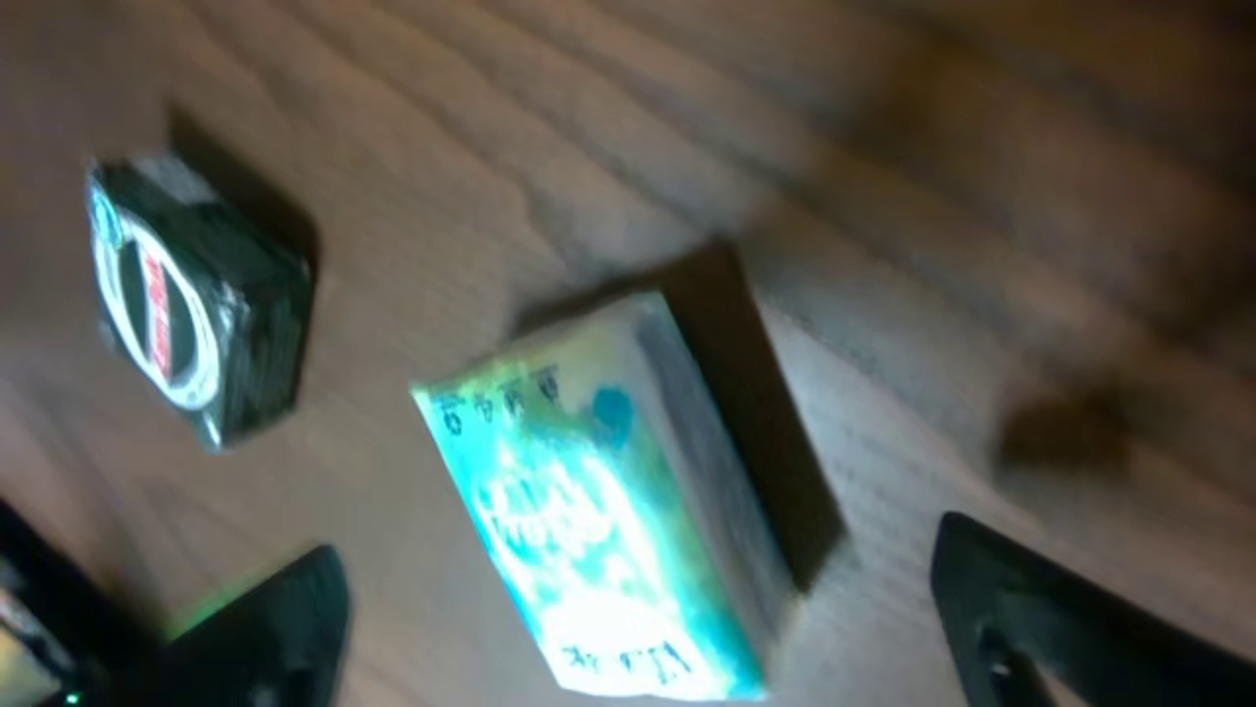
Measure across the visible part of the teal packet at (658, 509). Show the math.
Physical size ≈ 5.2 cm
Edges: (504, 580), (742, 471)
Size in pixels = √((742 − 504)² + (580 − 471)²) = 262 px
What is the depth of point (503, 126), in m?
0.128
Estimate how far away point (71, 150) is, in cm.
21.7
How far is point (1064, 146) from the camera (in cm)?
8.5
